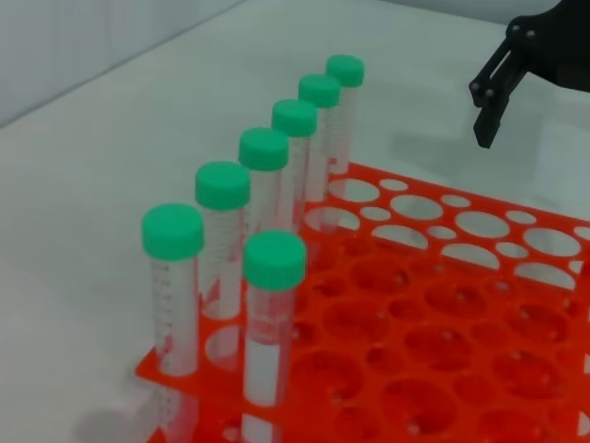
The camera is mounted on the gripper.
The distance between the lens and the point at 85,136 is 56 centimeters.
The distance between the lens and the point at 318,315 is 33 centimeters.
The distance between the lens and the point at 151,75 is 66 centimeters.
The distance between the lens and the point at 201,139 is 57 centimeters.
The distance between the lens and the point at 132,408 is 35 centimeters.
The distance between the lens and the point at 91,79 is 64 centimeters.
